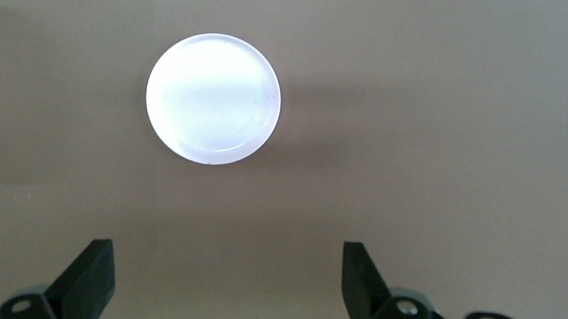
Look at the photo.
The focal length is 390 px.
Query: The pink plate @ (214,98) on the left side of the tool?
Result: Yes
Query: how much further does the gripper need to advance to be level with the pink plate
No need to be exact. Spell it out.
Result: Forty centimetres
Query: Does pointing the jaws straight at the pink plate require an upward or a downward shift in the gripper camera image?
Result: Up
